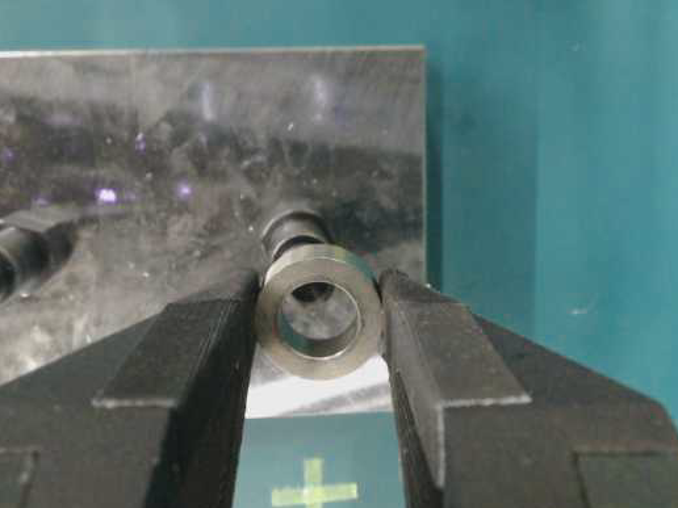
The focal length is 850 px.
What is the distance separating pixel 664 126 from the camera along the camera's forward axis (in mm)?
260

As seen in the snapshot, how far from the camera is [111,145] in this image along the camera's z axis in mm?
218

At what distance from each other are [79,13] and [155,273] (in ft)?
0.25

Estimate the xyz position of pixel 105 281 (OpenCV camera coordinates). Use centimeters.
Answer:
(-6.1, 0.7, 22.5)

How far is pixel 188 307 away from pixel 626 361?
187 mm

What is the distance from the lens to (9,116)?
215mm

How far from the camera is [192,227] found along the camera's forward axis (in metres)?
0.22

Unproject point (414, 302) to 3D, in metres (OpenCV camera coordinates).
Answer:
(0.011, 0.007, 0.129)

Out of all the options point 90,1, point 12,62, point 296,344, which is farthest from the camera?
point 90,1

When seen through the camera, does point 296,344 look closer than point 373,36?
Yes

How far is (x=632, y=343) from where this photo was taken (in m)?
0.27

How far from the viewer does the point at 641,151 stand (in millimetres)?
260

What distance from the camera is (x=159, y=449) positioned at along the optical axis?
0.297 ft

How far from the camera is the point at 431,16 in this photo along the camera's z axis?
0.25 meters

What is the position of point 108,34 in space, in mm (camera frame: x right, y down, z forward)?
(-65, -61, 239)

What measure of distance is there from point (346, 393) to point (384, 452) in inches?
1.65

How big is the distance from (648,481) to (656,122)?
7.96 inches

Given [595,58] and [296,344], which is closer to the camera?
[296,344]

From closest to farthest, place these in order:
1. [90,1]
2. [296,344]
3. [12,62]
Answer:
[296,344] → [12,62] → [90,1]

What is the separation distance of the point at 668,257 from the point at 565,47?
73 millimetres

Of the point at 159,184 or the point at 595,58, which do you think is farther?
the point at 595,58

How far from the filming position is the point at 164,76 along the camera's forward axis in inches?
8.53
